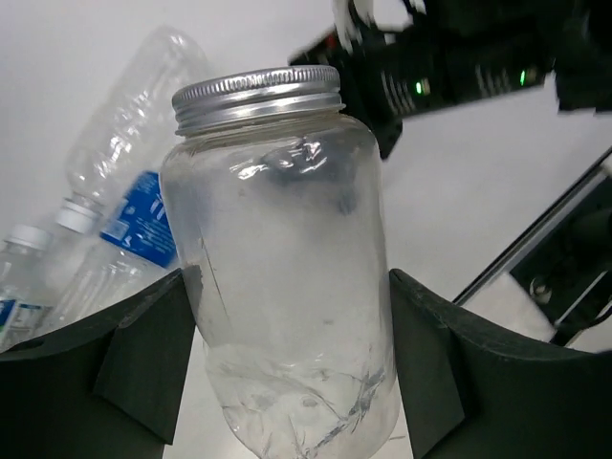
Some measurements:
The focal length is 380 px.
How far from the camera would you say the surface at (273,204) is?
10 centimetres
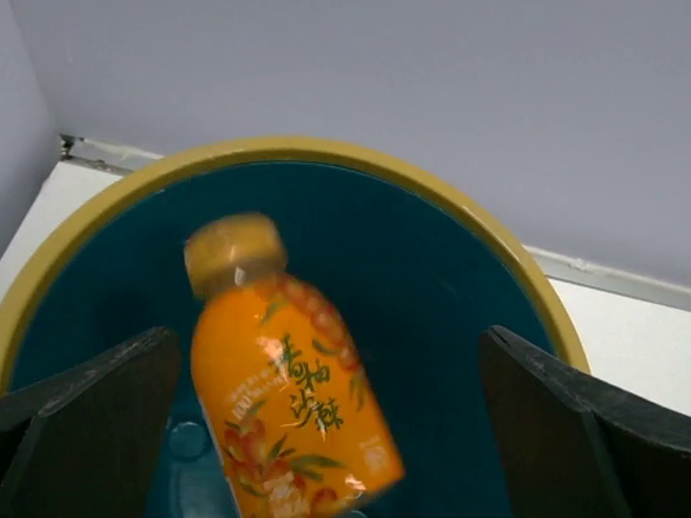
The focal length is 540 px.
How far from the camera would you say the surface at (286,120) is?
55 centimetres
